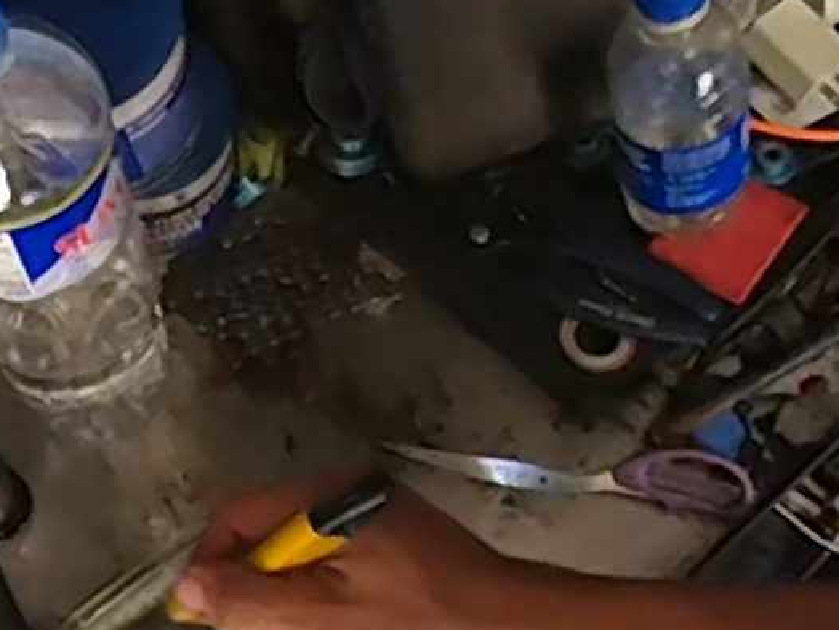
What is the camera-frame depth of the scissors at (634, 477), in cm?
63.5
